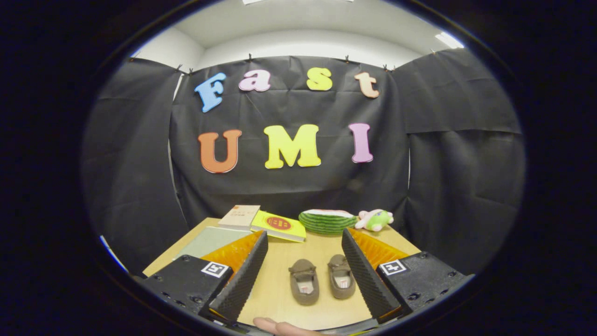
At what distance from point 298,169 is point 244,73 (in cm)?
101.2

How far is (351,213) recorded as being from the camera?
1054mm

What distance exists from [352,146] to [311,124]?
1.071 feet

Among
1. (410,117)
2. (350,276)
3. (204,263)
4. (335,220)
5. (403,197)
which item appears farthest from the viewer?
(403,197)

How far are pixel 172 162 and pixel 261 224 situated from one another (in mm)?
947

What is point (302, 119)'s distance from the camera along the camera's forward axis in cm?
98.8

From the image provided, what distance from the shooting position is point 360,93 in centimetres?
97.5

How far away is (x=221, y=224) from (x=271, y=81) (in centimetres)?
113.7

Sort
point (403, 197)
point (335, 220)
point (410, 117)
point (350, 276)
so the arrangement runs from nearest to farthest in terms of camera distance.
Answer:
point (350, 276)
point (335, 220)
point (410, 117)
point (403, 197)

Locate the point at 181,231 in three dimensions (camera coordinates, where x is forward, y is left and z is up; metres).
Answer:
(0.791, 0.921, -0.496)

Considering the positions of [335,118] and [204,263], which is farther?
[335,118]

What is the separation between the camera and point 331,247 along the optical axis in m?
0.615

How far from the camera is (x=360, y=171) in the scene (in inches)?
40.87

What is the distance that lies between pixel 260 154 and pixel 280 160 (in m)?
0.143

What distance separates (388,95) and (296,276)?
1.444 m

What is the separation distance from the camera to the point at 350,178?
1.034 meters

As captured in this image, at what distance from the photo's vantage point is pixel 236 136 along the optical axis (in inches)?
37.78

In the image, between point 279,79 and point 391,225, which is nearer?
point 279,79

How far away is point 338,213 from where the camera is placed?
71.5 cm

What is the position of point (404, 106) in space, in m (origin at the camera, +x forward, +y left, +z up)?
(0.941, -0.829, 0.644)

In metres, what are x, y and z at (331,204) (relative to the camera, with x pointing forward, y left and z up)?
(1.038, -0.197, -0.240)

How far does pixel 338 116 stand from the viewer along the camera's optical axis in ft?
3.251

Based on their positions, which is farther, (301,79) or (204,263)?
(301,79)
